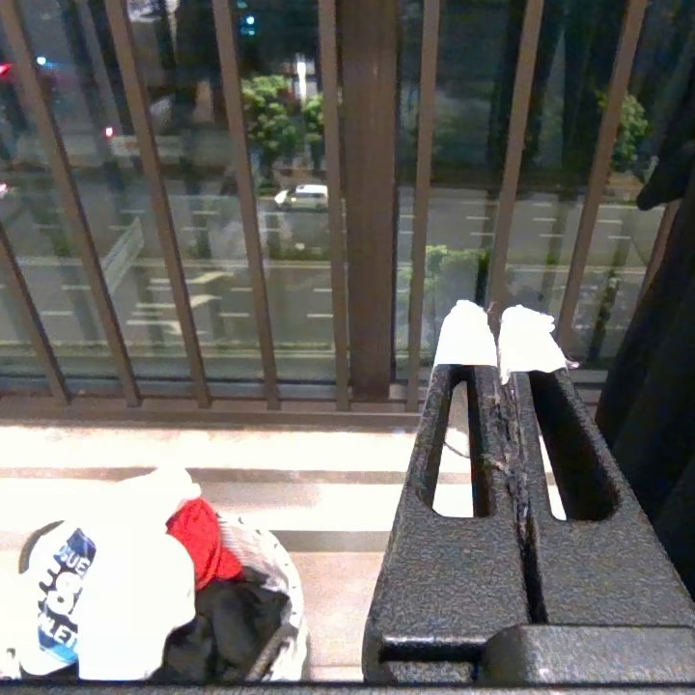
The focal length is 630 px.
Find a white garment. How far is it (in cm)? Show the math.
Pixel: (110, 568)
Edge pixels: (27, 569), (192, 576)
Span in pixels = √((192 − 27)² + (576 − 569)²) = 165 px
Real span ≈ 22.1 cm
Depth = focal length × real span / span in pixels = 630 × 22.1 / 165 = 84.4 cm
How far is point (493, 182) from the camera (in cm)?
92.7
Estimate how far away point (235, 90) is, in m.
0.82
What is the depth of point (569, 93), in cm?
83.1
